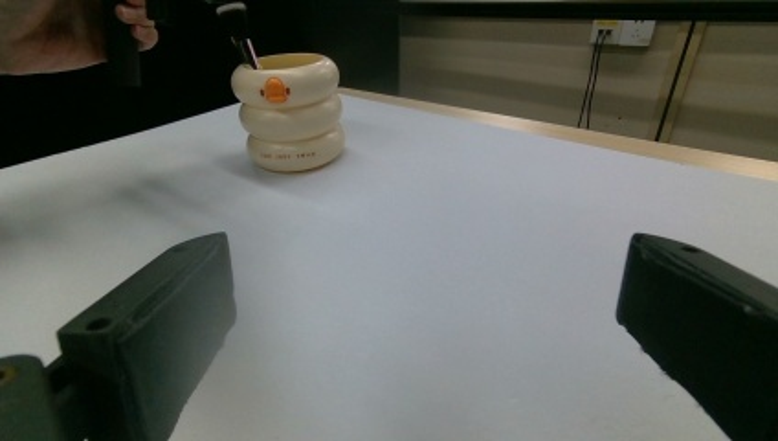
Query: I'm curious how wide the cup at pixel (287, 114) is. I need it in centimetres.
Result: 9.5 cm
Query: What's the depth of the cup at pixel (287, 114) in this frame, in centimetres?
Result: 35.8 cm
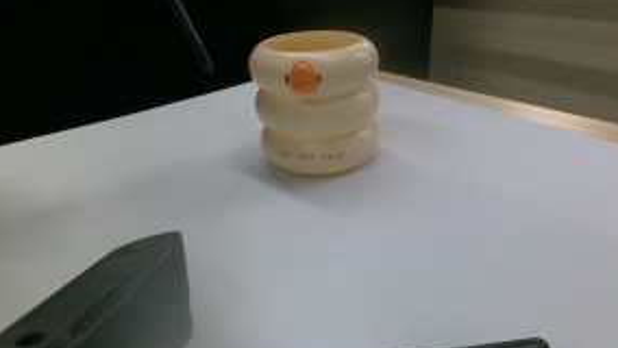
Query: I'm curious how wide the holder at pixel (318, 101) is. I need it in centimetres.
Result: 9.6 cm
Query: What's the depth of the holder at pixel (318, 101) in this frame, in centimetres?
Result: 34.8 cm
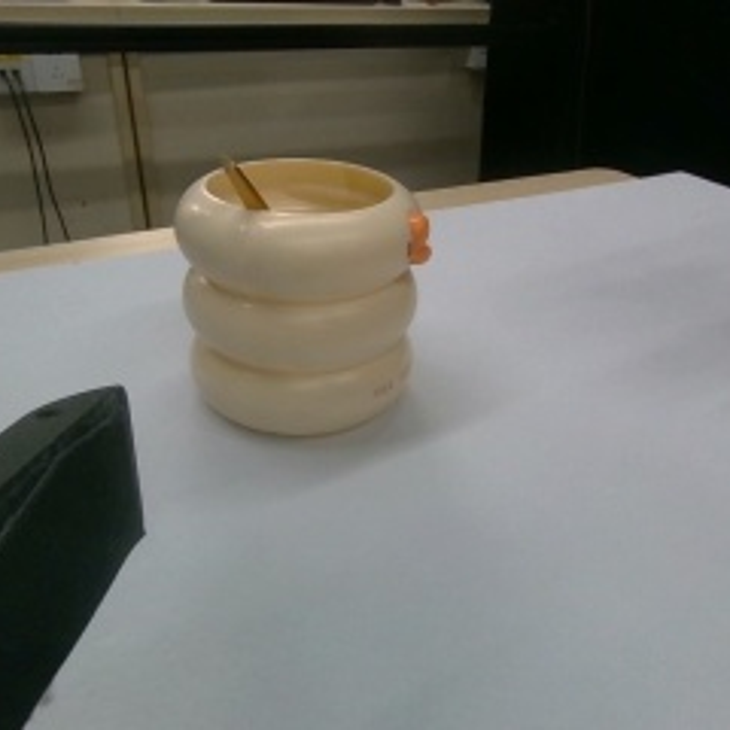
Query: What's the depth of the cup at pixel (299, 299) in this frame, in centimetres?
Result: 24.9 cm
